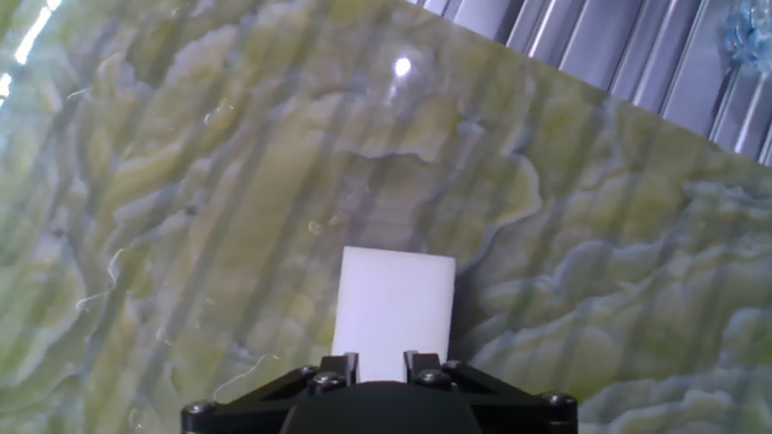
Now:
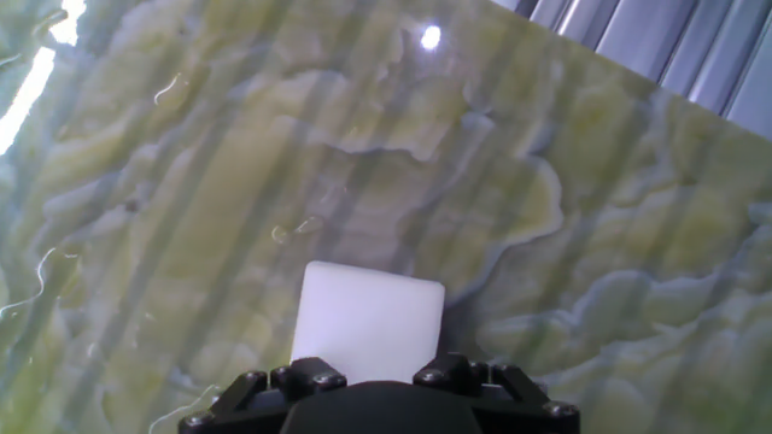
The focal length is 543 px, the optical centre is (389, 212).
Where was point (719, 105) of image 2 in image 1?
[656, 107]
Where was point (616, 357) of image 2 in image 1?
[590, 310]
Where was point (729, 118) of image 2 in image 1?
[664, 117]
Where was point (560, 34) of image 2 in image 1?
[530, 56]
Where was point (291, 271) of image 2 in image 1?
[326, 257]
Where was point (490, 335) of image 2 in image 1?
[489, 299]
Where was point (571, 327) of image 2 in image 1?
[553, 288]
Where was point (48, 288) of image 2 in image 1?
[120, 283]
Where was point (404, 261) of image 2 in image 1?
[419, 242]
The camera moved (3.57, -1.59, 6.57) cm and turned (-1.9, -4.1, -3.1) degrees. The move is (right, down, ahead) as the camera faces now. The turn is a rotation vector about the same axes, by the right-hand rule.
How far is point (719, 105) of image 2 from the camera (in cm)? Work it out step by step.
Same point in image 1: (656, 107)
Lens distortion: small
Corrected for the turn = (656, 107) rotated by (1.9, 4.1, 3.1) degrees = (714, 100)
Parallax in x = 714 - 719 = -5 px, too small to triangulate
Depth by eye ≈ 29.7 cm
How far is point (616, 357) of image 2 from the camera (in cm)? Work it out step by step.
Same point in image 1: (590, 310)
Lens distortion: small
Corrected for the turn = (590, 310) rotated by (1.9, 4.1, 3.1) degrees = (629, 306)
Parallax in y = 306 - 357 = -51 px
Pixels from centre = 306 - 212 = 94 px
Depth = (focal length * move down - pixels from centre * move ahead) / parallax = (543 * (-1.59) - 94 * 6.57) / (-51) = (-863.37 - 617.58) / (-51) = -1480.95 / (-51) = 29.0 cm
